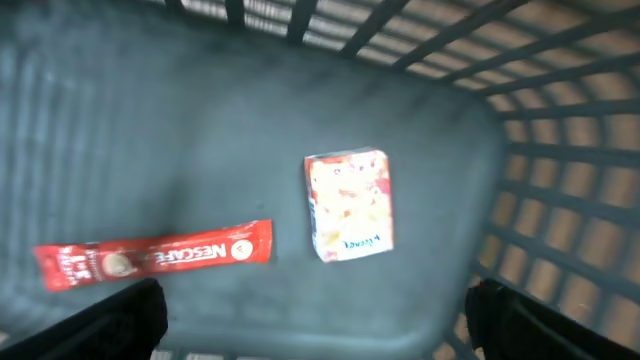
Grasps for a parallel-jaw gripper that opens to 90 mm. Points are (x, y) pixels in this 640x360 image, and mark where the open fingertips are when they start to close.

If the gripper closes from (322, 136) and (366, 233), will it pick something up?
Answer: No

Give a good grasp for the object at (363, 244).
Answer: [[294, 210], [398, 194]]

